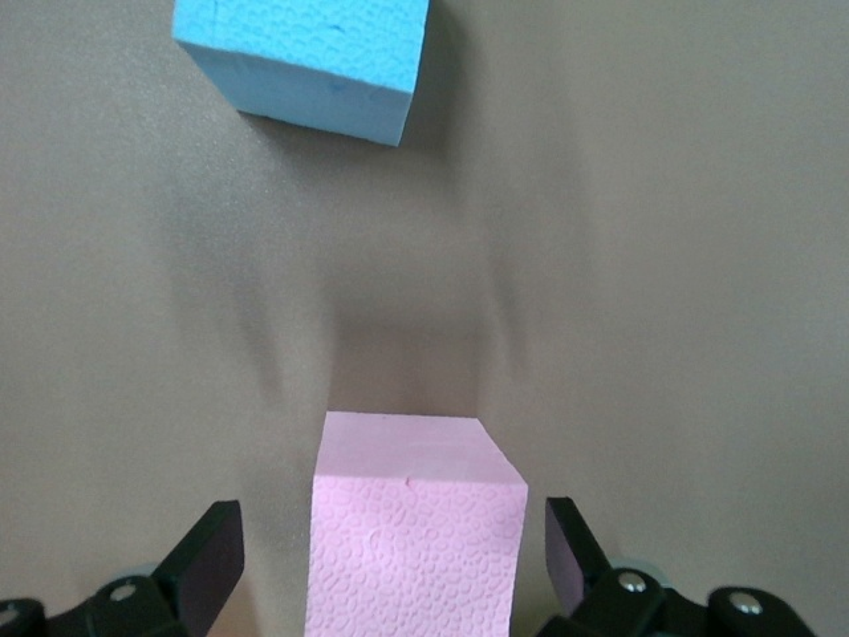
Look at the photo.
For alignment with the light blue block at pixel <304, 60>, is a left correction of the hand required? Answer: Yes.
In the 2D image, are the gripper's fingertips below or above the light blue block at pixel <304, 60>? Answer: Below.
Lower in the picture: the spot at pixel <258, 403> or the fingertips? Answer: The fingertips.
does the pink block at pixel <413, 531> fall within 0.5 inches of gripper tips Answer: No.
